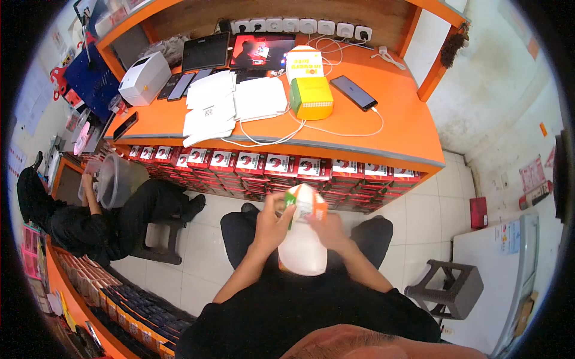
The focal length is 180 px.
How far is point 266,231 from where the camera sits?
1.258 feet

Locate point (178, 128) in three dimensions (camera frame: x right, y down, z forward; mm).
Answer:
(-356, -156, 494)

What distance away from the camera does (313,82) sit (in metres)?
0.45

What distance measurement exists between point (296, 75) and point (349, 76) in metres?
0.37

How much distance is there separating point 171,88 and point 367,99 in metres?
0.77

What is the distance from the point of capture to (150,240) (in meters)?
0.96

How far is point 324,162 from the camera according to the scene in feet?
2.19

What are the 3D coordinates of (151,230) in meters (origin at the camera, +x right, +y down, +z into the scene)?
(-0.970, 0.376, 0.978)

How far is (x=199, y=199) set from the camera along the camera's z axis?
48.57 inches

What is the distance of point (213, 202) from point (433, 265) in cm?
171.2

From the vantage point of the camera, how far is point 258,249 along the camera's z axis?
373 millimetres

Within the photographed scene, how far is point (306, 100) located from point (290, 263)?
0.40 meters

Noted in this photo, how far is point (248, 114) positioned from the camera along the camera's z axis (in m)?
0.50

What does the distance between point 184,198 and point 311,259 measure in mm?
1042

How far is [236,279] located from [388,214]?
116.7 cm

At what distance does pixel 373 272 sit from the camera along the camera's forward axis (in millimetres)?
365

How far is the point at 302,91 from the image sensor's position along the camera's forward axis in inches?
17.41

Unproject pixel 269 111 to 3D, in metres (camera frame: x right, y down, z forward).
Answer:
(-0.057, -0.189, 0.501)
